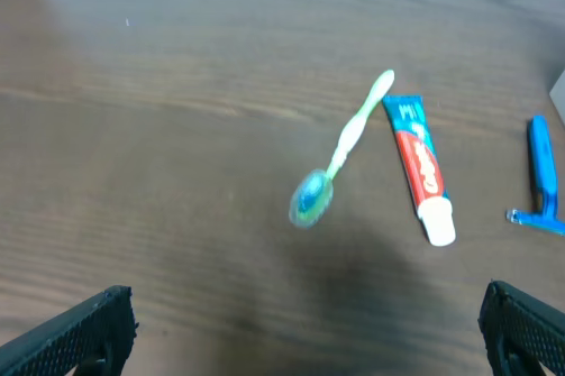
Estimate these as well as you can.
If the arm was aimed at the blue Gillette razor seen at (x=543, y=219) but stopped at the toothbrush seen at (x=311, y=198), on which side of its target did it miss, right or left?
left
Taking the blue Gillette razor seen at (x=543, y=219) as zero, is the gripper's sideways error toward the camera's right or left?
left
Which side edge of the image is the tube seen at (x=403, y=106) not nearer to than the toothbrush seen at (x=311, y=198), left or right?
left
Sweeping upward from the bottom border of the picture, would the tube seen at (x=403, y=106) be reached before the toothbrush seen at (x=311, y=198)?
no
